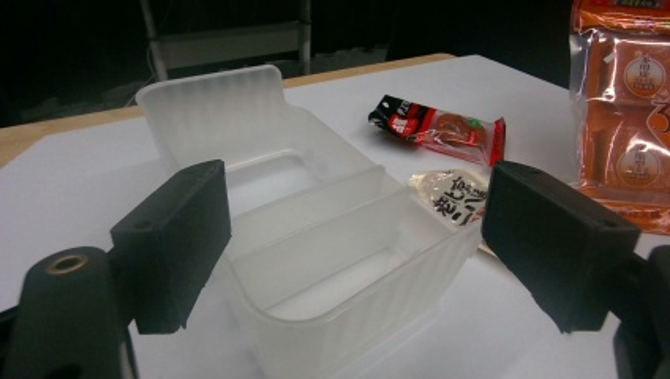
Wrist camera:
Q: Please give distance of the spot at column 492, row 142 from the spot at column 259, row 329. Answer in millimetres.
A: 342
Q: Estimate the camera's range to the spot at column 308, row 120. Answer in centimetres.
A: 32.4
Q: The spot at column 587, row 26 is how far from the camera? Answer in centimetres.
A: 30.6
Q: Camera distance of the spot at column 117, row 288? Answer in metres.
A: 0.068
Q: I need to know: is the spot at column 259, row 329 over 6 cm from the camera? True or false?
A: true
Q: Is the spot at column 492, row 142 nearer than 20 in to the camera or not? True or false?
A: true
